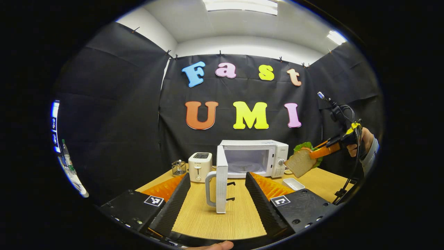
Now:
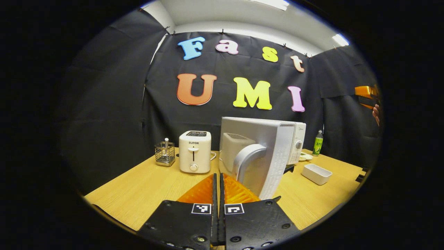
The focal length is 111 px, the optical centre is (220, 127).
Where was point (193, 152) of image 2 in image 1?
[198, 169]
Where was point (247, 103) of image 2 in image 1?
[245, 125]
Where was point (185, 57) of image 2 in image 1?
[189, 85]
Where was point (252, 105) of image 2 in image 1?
[250, 126]
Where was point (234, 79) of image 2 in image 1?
[233, 103]
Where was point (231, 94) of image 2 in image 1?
[231, 117]
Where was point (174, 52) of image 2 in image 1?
[180, 78]
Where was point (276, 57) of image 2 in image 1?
[272, 75]
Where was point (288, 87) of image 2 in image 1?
[285, 105]
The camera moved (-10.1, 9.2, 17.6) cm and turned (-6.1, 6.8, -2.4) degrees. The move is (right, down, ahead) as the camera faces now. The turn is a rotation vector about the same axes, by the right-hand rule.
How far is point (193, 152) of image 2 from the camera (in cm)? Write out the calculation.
Match in image 1: (198, 169)
Lens distortion: too large to triangulate
Depth ≈ 37.8 cm
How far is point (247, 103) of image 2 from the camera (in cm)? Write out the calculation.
Match in image 1: (245, 125)
Lens distortion: small
Corrected for the turn = (245, 125) rotated by (6.1, -6.8, 2.4) degrees = (232, 114)
Parallax in x = 232 − 247 = -15 px
Pixels from centre = 232 − 220 = 12 px
Depth = (focal length × move right − pixels from centre × move ahead) / parallax = (111 × (-10.1) − 12 × 17.6) / (-15) = (-1121.1 − 211.2) / (-15) = -1332.3 / (-15) = 88.8 cm
